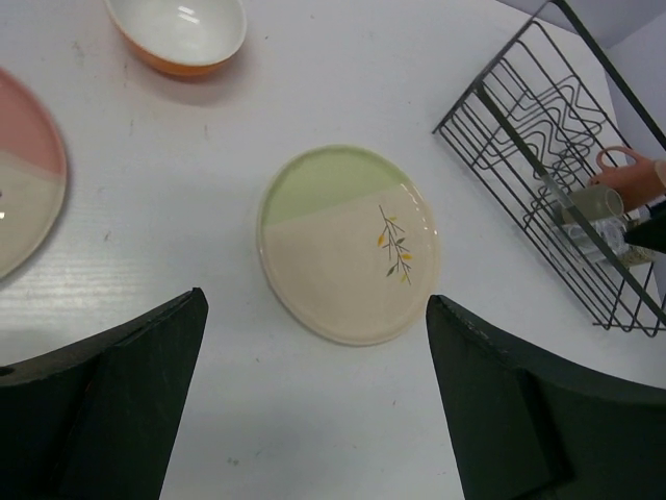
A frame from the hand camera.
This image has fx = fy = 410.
- the pink-cream plate @ (x=26, y=172) depth: 31.1 centimeters
- spatial distance the surface at (x=219, y=453) to the surface at (x=455, y=386): 28.2 centimeters
- camera-to-surface at (x=423, y=154) distance: 50.4 centimeters
- depth at the surface at (x=219, y=453): 33.3 centimeters
- the surface at (x=455, y=386) observed depth: 11.5 centimeters
- lens-to-surface at (x=362, y=477) distance: 38.1 centimeters
- farther of the surface at (x=191, y=306) and the surface at (x=306, y=478): the surface at (x=306, y=478)
